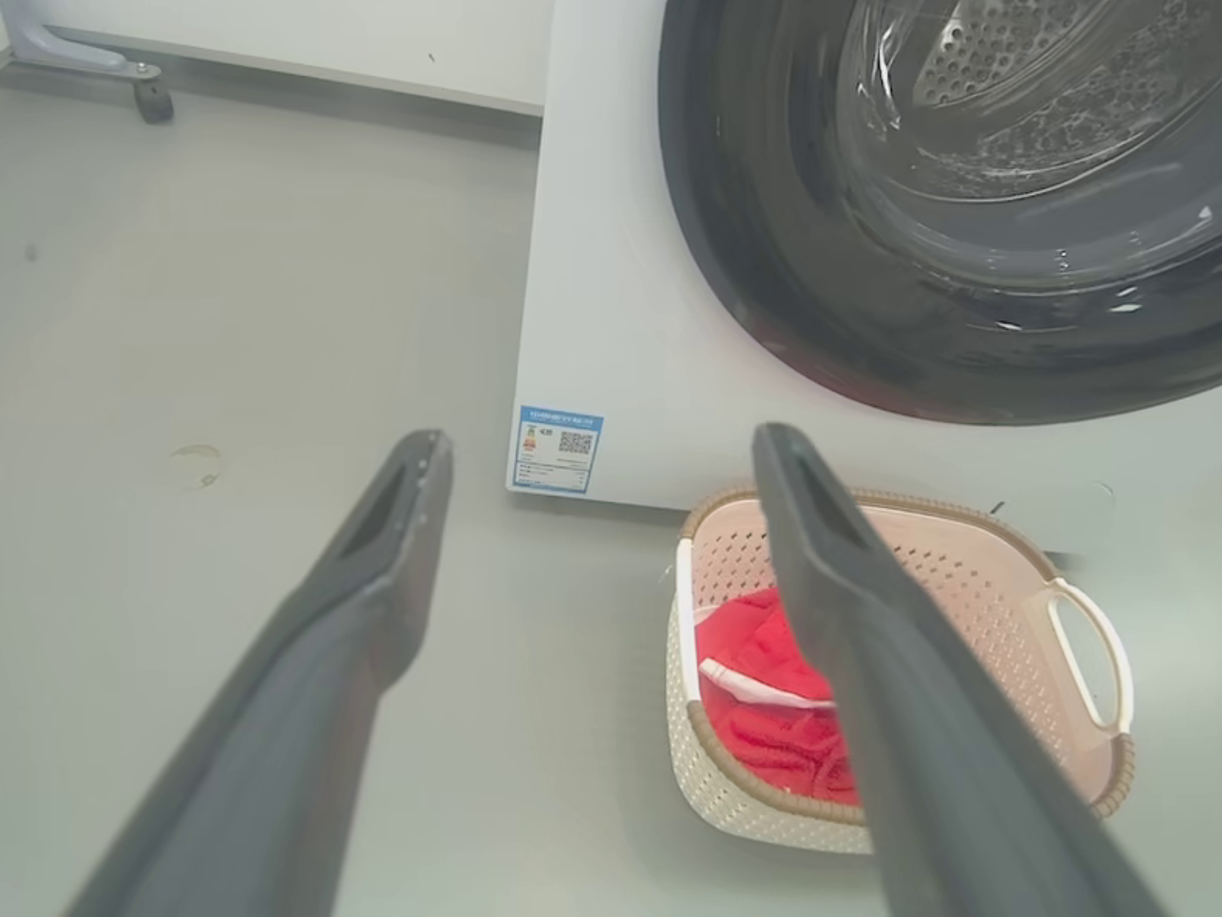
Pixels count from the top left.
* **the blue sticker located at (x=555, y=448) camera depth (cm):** 66.2
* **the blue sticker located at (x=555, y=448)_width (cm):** 7.1
